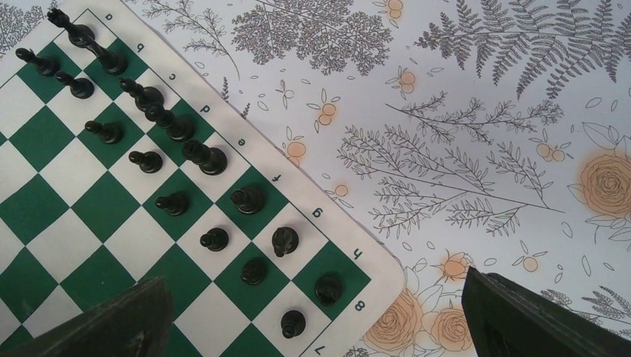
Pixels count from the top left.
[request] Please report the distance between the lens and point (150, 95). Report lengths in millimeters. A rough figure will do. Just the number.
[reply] 226
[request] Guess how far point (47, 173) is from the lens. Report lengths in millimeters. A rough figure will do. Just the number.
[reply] 230
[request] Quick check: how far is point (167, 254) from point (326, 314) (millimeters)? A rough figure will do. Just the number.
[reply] 114
